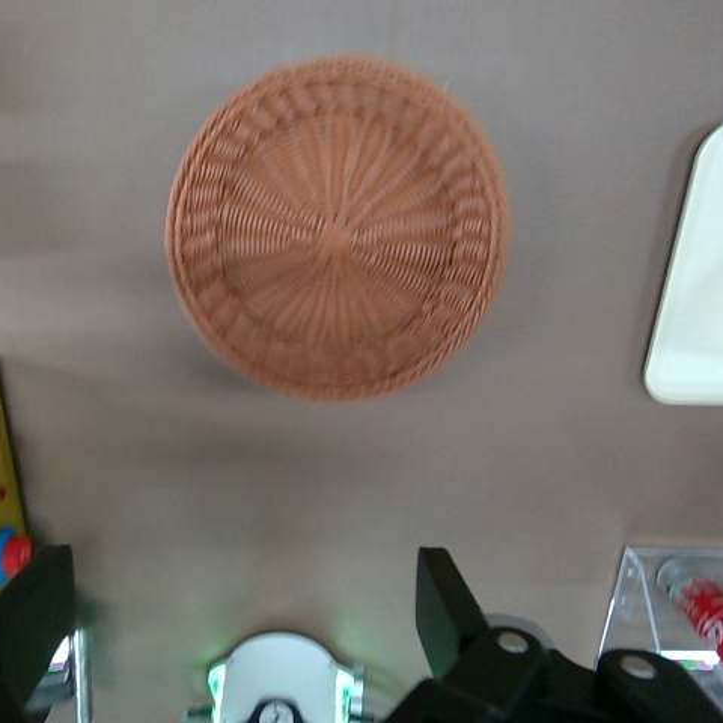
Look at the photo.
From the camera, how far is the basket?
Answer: 54 cm from the camera.
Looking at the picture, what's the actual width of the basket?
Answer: I'd estimate 29 cm.
